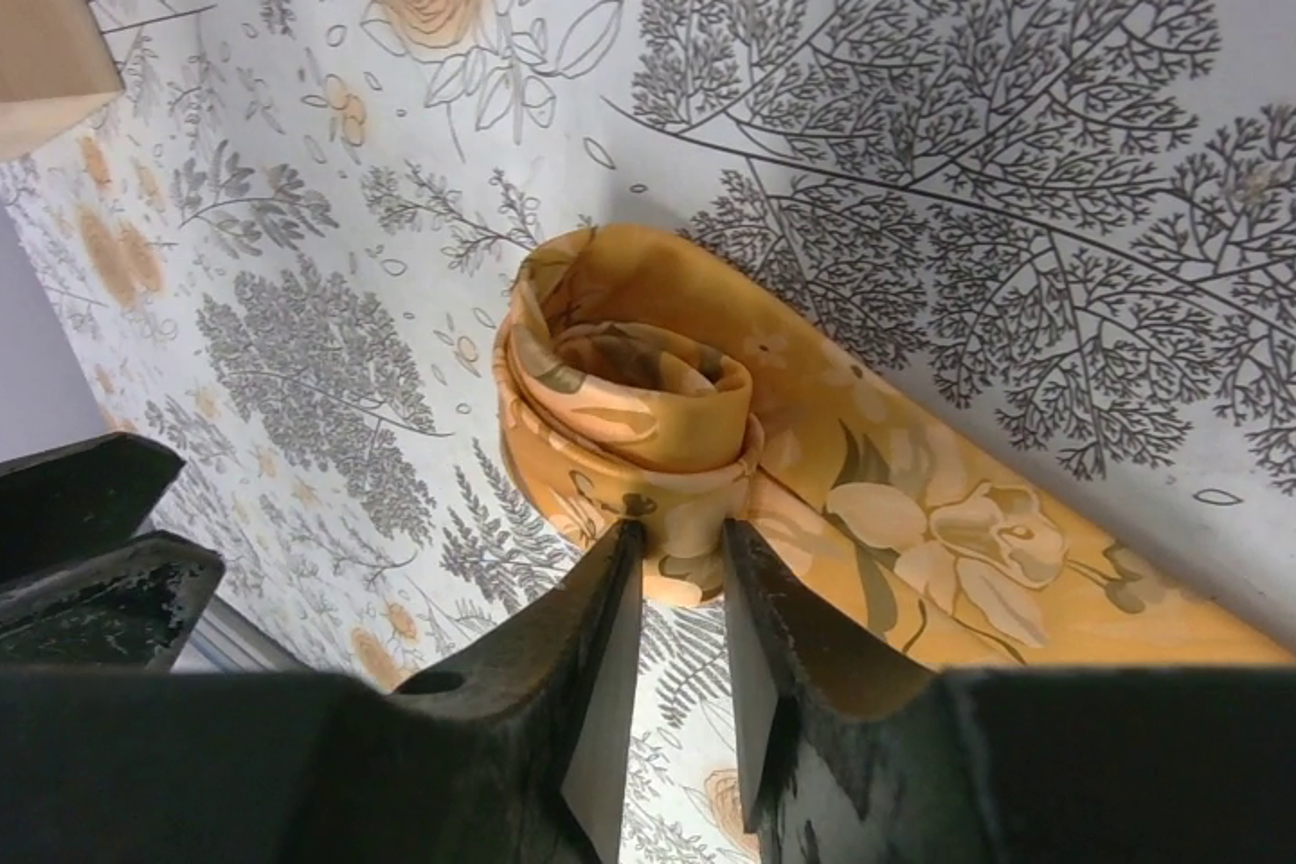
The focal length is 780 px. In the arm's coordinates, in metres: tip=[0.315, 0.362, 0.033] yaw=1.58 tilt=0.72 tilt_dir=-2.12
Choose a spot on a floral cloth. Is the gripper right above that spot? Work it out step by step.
Floral cloth: at (1084, 202)
Where the gripper would land: (681, 536)
Offset right in the image: about 0.052 m
Offset up in the image: about 0.065 m
Image right, in the arm's axes = (cos(yaw), sin(yaw)) = (cos(1.58), sin(1.58)) = (-0.009, 1.000)
Image up, in the arm's axes = (-sin(yaw), cos(yaw)) = (-1.000, -0.009)
Move = offset right * image right + offset up * image up = 0.052 * (-0.009, 1.000) + 0.065 * (-1.000, -0.009) = (-0.065, 0.051) m
Target = tip + move = (0.315, 0.362) + (-0.065, 0.051) = (0.250, 0.413) m
Distance to move = sqrt((-0.065)^2 + 0.051^2) = 0.083 m
Lined up (within 0.02 m)? 0.083 >= 0.02, so no
